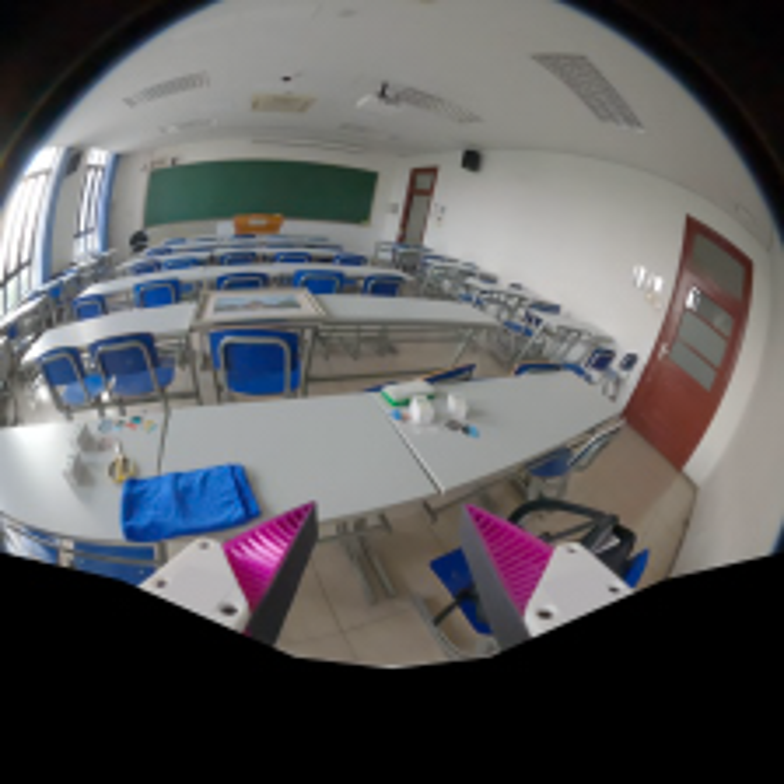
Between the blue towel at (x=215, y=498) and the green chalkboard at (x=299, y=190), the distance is 720 cm.
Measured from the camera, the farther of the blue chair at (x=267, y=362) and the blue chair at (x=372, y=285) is the blue chair at (x=372, y=285).
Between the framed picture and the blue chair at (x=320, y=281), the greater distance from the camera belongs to the blue chair.
